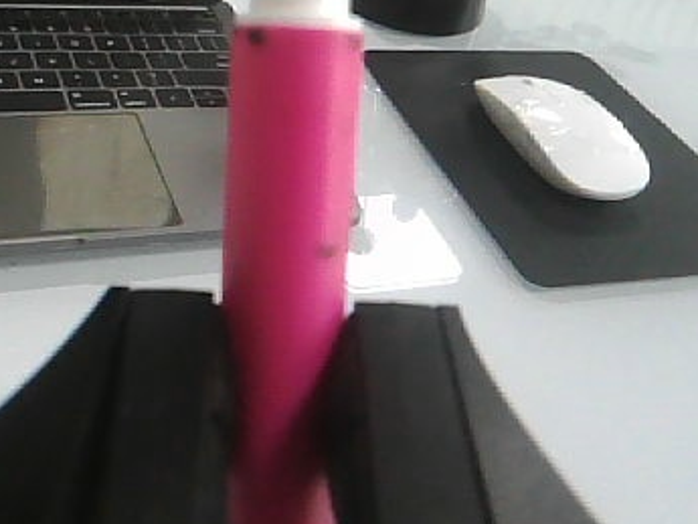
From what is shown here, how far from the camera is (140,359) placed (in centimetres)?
10.0

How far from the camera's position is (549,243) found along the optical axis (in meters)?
0.468

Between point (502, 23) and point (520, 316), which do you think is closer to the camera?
point (520, 316)

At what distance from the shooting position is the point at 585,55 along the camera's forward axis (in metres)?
0.645

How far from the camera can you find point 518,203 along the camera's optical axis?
1.601 ft

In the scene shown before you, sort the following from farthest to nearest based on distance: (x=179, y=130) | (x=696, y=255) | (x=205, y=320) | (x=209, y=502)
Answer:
(x=696, y=255) → (x=179, y=130) → (x=205, y=320) → (x=209, y=502)

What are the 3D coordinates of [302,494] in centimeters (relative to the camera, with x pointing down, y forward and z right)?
(2.6, 11.4, -0.5)

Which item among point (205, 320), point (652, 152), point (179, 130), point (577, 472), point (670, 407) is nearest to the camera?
point (205, 320)

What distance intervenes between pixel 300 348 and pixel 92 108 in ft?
1.225

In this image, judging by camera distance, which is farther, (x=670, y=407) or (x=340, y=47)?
(x=670, y=407)

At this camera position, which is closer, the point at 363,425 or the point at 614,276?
the point at 363,425

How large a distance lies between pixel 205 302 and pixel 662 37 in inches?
25.89

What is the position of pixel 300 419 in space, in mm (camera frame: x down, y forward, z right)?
(17, 111, -5)

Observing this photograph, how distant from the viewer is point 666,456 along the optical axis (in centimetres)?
38.3

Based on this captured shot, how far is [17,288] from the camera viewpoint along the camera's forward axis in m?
0.368

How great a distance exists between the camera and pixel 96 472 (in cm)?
8.6

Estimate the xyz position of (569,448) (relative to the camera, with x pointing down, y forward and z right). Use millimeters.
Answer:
(66, 374, 79)

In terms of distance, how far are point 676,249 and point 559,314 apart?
3.60 inches

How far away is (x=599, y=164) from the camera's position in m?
0.496

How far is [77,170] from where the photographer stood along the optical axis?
417 mm

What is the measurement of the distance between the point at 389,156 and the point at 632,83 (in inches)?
8.48

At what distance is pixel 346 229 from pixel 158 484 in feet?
0.124
